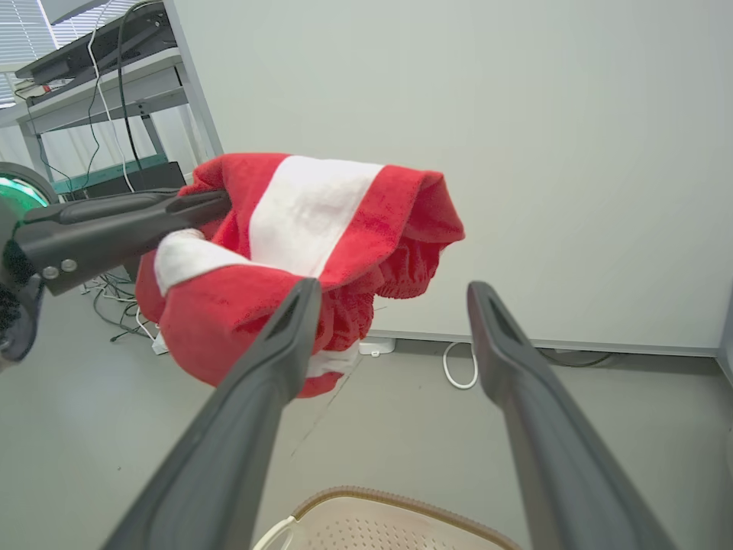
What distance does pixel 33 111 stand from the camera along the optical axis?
1269 mm

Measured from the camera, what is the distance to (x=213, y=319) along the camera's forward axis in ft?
0.379

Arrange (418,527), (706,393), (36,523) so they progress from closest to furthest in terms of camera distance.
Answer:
(418,527) < (706,393) < (36,523)

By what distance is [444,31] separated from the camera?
55.1cm

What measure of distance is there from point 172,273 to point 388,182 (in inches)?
3.02

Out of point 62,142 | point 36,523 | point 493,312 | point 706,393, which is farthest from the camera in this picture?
point 62,142

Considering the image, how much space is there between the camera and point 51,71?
1.201 meters

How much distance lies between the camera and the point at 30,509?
2.492ft

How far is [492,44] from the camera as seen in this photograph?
1.747 ft

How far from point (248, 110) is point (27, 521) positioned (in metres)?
0.911

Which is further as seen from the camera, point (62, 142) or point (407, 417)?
point (62, 142)

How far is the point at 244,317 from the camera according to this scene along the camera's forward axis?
11.2 centimetres

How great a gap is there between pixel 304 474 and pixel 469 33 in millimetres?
781

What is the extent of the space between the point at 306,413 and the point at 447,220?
29.91 inches

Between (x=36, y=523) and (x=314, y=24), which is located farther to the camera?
(x=36, y=523)

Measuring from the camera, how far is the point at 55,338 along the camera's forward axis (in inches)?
58.76

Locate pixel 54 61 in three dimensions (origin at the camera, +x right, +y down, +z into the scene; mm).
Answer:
(-951, -650, 1156)

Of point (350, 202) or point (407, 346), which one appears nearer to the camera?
point (350, 202)

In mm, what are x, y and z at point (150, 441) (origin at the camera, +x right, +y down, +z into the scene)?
(-477, 370, 856)

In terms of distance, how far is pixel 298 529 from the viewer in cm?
44.9

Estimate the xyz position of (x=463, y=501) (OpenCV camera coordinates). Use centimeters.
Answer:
(15.1, 35.2, 56.6)

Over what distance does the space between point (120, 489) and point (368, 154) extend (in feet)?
2.657

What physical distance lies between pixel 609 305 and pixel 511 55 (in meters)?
0.460
